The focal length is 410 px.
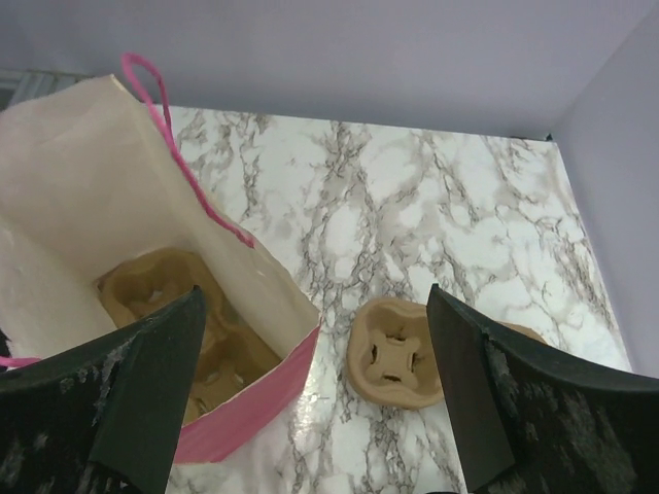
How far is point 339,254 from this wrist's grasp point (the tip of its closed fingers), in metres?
0.371

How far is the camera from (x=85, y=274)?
386 mm

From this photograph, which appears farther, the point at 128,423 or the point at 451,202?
the point at 451,202

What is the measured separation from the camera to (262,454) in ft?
1.331

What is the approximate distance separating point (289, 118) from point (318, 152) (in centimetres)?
7.7

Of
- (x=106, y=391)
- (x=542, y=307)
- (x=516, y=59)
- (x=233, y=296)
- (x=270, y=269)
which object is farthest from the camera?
(x=516, y=59)

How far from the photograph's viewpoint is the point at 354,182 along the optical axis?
0.574 meters

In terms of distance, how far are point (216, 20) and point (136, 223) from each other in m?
0.306

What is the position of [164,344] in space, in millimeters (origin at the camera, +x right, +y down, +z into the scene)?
(-47, 27, 113)

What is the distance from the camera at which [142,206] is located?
36.7 centimetres

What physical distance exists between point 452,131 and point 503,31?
0.600ft

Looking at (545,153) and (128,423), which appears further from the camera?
(545,153)

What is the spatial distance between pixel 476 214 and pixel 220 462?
0.445 meters

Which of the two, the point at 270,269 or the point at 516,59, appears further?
the point at 516,59

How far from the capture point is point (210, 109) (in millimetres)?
607

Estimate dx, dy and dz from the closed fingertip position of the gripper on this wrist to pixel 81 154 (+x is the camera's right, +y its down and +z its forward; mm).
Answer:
(-173, -87, 136)

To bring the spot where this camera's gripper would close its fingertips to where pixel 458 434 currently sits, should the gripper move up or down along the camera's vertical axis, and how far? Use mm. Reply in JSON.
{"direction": "down", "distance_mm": 34}

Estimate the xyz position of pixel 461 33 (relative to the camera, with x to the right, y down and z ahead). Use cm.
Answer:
(17.2, -28.7, 53.2)

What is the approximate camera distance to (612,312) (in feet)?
1.732

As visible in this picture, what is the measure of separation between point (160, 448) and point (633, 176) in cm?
61.7

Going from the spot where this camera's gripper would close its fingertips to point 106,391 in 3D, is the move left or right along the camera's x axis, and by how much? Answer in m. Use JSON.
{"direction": "left", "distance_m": 0.042}

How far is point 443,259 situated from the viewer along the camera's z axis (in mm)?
534

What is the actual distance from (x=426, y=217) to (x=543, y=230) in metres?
0.172

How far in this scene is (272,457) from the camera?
40.6 centimetres

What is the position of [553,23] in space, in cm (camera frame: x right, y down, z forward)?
(28.8, -29.4, 51.9)

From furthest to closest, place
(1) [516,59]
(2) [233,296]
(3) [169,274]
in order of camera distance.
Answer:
(1) [516,59]
(3) [169,274]
(2) [233,296]

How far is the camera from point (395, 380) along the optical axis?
17.15 inches
